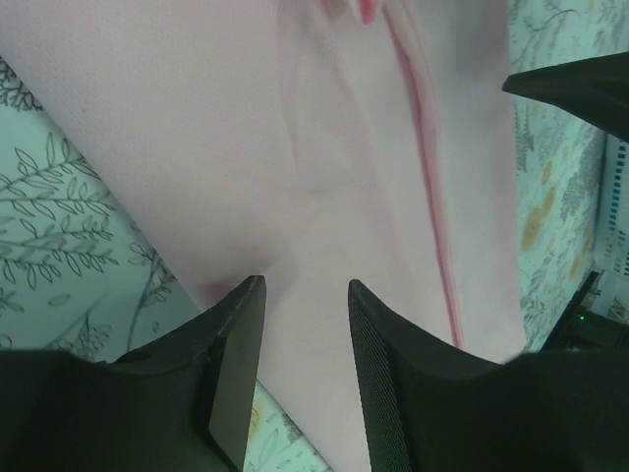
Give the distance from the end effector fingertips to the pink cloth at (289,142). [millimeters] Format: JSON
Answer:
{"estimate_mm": 58}
